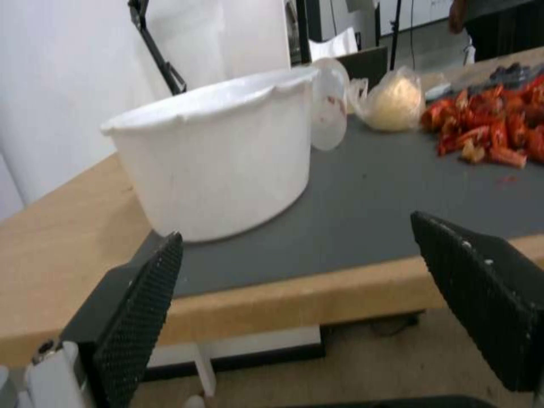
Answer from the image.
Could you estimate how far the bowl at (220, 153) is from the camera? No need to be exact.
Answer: I'd estimate 22 cm.
